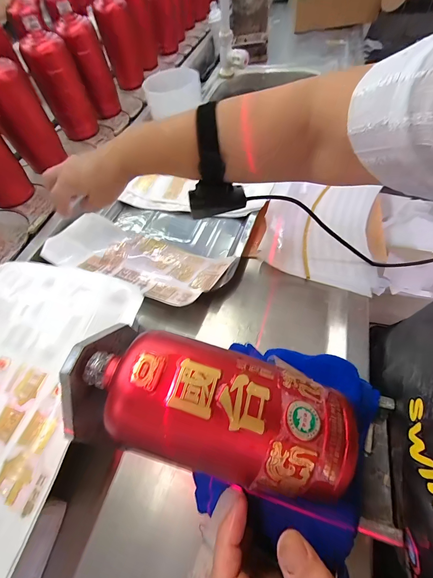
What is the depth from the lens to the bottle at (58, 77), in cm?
54.2
